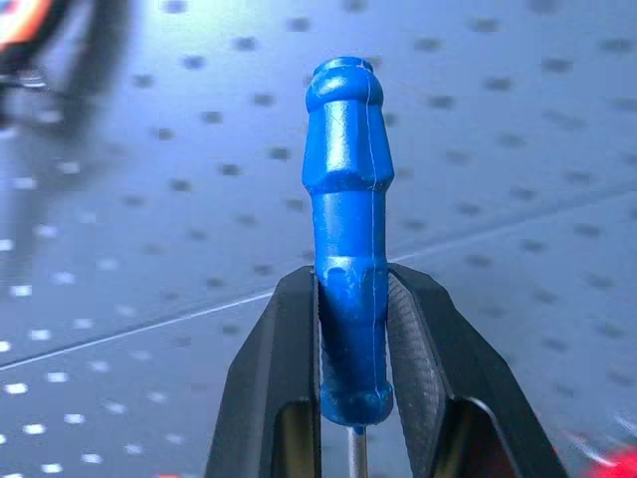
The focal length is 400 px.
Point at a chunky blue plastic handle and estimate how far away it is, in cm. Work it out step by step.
Position in the image: (347, 239)
Edge pixels: (347, 57), (347, 425)
Span in pixels = 425 − 57 = 368 px
Physical span ≈ 8.7 cm
Depth = focal length × physical span / span in pixels = 400 × 8.7 / 368 = 9.5 cm
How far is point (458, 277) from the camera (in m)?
0.176
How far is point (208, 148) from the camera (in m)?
0.176
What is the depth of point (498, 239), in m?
0.171
